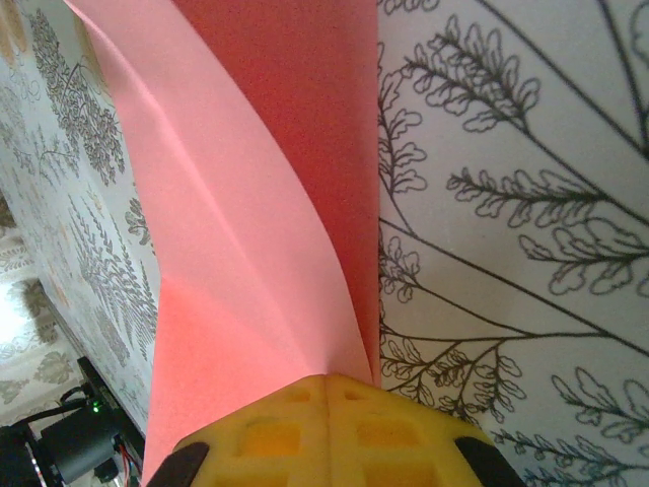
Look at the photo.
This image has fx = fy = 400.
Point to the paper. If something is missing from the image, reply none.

[232, 222]

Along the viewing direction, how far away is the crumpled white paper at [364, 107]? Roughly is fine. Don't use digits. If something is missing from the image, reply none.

none

